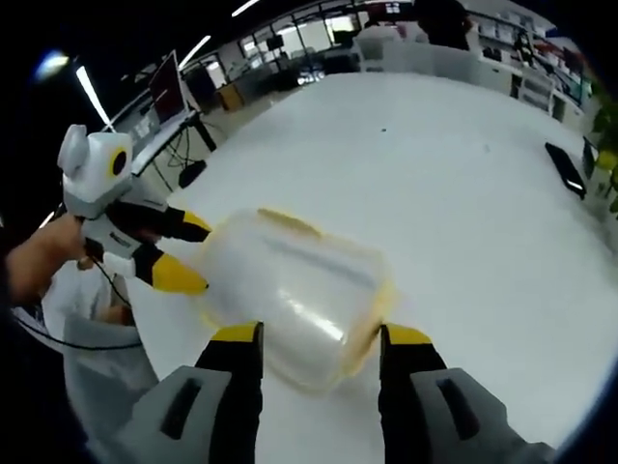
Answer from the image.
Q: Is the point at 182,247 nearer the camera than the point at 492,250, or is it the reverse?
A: The point at 492,250.
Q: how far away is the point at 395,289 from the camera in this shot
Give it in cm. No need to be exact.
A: 18 centimetres.
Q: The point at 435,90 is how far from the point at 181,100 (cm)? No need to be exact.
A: 79 centimetres.
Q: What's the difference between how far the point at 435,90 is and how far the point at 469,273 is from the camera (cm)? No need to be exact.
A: 28 centimetres.
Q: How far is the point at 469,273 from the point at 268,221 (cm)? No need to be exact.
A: 26 centimetres.
